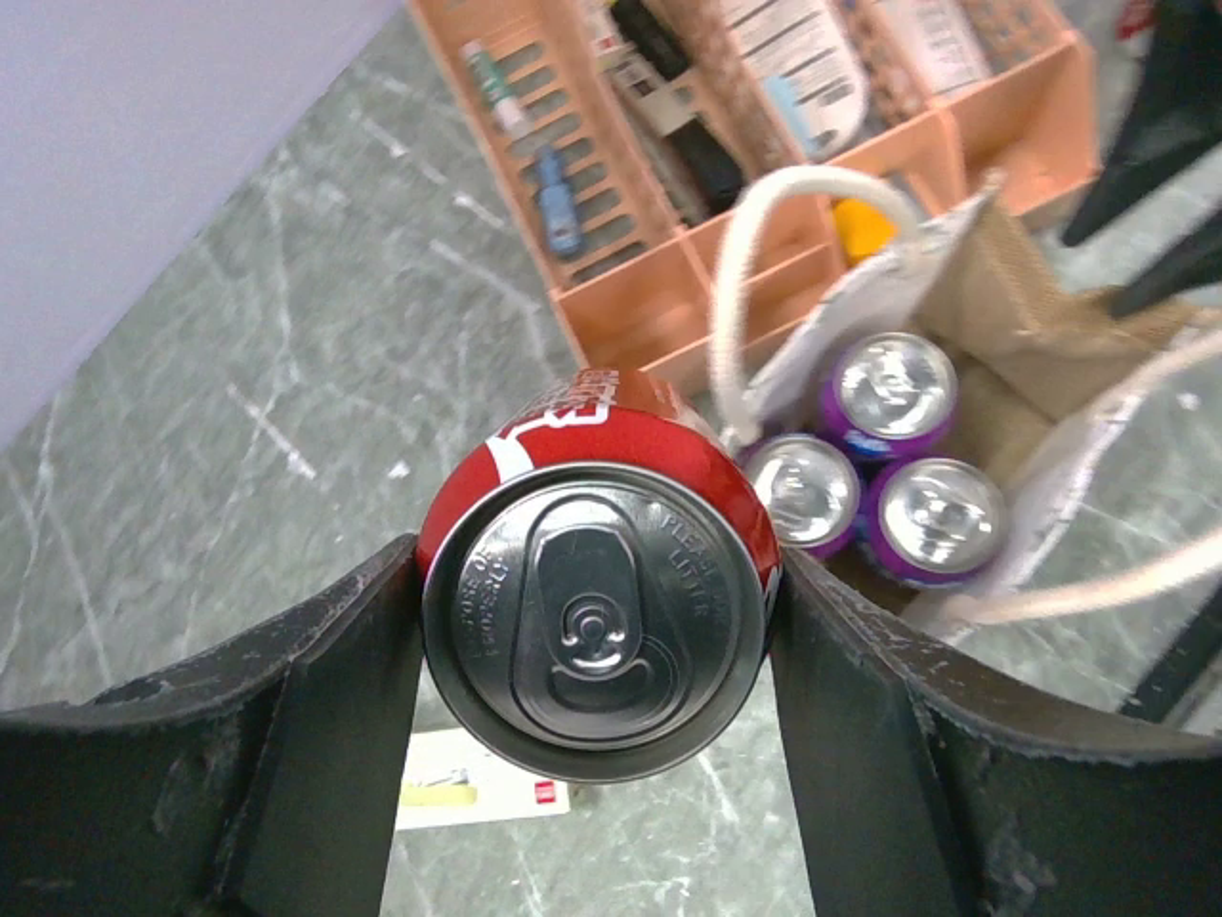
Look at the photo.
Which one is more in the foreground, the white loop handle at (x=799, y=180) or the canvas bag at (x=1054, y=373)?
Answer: white loop handle
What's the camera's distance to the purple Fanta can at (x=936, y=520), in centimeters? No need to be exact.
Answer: 35
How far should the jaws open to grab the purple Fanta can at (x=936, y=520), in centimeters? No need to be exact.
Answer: 7
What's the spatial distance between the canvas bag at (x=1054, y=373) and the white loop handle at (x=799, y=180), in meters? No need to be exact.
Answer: 0.23
